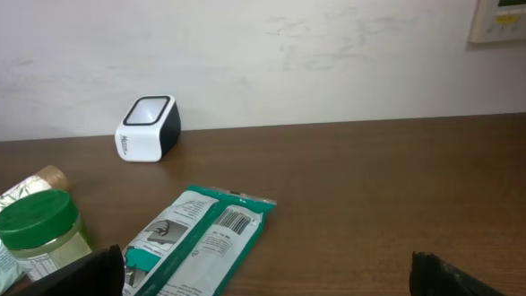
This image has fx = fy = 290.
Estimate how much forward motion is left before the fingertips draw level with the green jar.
Something like 14.3 cm.
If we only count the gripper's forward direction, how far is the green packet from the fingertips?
I'd say 17.0 cm.
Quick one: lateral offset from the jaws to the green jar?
20.6 cm left.
